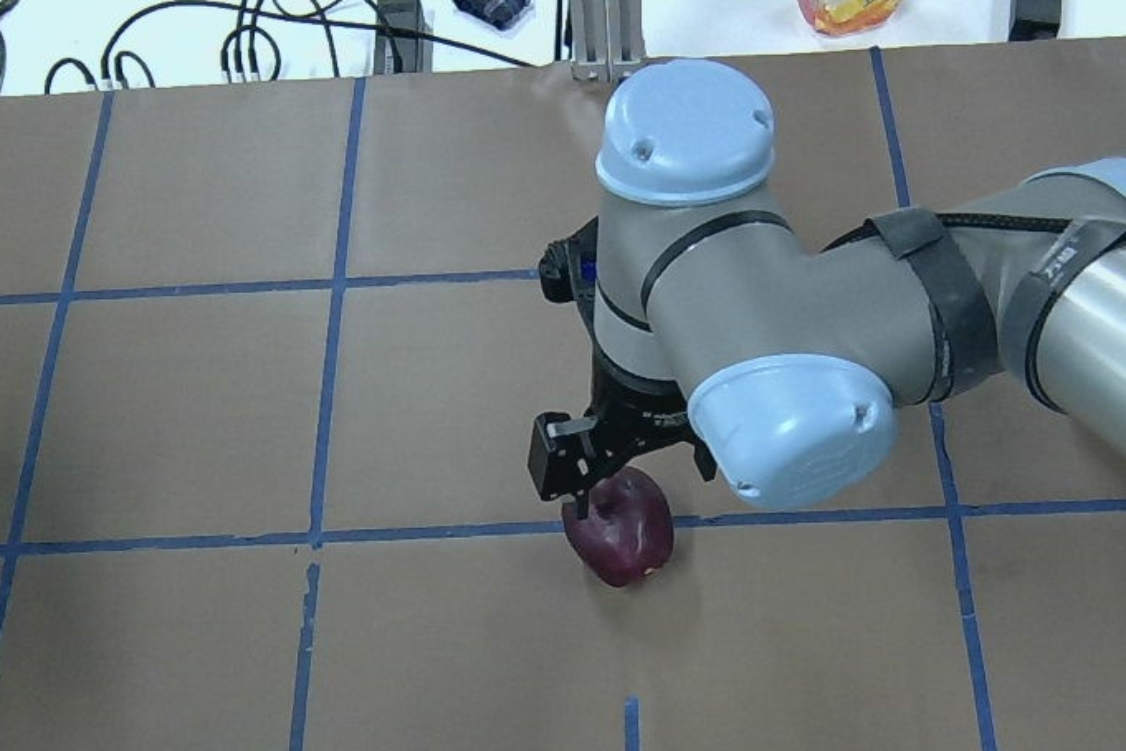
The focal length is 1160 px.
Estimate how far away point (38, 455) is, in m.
0.941
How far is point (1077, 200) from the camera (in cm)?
47.9
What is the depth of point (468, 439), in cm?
92.1
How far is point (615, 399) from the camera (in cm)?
64.1
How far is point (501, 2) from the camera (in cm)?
120.7
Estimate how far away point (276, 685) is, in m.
0.845
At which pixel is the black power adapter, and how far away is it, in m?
(404, 38), 1.172 m
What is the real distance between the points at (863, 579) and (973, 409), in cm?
17.2
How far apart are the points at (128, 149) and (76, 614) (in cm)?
46.3
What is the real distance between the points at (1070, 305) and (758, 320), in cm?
11.9
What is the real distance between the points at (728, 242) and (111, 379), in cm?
66.8
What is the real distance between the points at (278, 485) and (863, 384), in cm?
57.9
